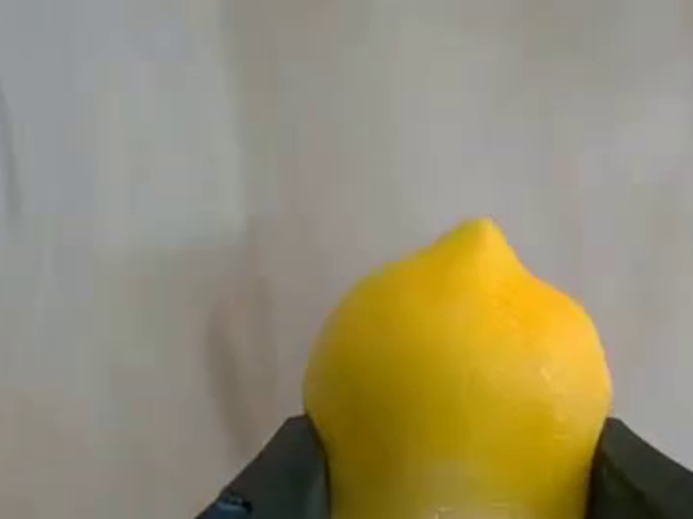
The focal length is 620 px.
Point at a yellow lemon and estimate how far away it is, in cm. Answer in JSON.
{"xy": [458, 389], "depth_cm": 8.7}
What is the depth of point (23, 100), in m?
0.18
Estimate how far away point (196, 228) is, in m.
0.18
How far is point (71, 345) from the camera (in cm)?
18.3
